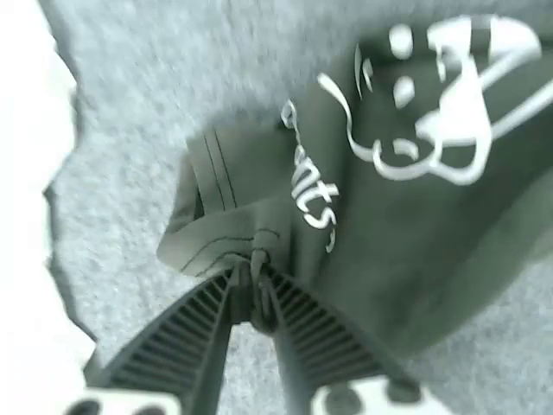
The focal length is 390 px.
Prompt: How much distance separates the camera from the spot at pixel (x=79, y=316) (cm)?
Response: 26.6 centimetres

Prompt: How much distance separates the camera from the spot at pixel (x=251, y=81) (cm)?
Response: 24.3 centimetres

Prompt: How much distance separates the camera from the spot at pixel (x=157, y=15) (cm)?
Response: 24.1 centimetres

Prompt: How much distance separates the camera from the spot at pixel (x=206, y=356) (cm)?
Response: 8.9 centimetres

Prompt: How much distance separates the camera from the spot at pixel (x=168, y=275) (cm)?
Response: 26.0 centimetres

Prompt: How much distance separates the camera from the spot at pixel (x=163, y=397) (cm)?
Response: 7.5 centimetres

